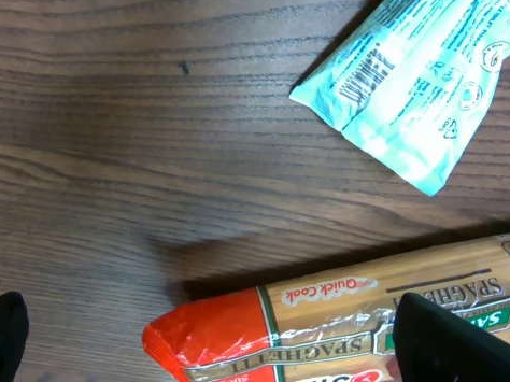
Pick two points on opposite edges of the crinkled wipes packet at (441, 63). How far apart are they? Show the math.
Actual span ≈ 6.8 cm
Opposite edges: (371, 14), (492, 98)
Apparent span = √((492 - 371)² + (98 - 14)²) = 147 px
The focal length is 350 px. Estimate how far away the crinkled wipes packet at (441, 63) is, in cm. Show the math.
Distance = focal length × actual span / apparent span = 350 × 6.8 / 147 = 16.2 cm
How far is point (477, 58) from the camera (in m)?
0.154
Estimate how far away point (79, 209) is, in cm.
20.7
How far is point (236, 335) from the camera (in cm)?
18.0
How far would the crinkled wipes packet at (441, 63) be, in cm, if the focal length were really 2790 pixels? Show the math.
Distance = focal length × actual span / apparent span = 2790 × 6.8 / 147 = 129.1 cm
